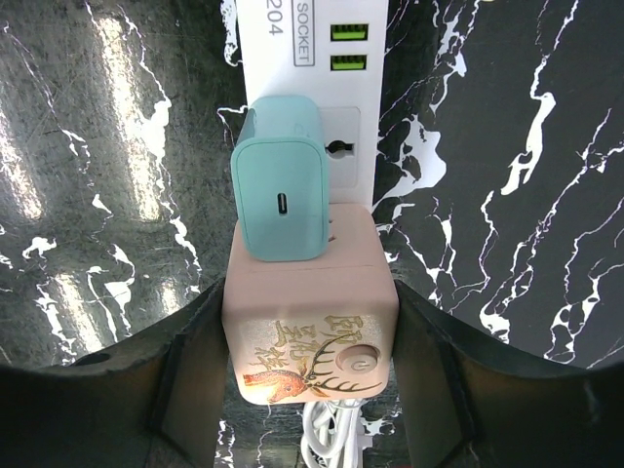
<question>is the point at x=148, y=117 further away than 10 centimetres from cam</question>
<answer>yes</answer>
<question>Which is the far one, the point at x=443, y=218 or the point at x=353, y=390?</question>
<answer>the point at x=443, y=218</answer>
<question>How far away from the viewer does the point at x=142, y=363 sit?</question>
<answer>approx. 7.1 centimetres</answer>
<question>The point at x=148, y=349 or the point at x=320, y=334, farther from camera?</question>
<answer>the point at x=320, y=334</answer>
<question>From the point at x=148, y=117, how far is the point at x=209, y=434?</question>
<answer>approx. 13.2 centimetres</answer>
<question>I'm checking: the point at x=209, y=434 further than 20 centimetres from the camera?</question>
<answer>no</answer>
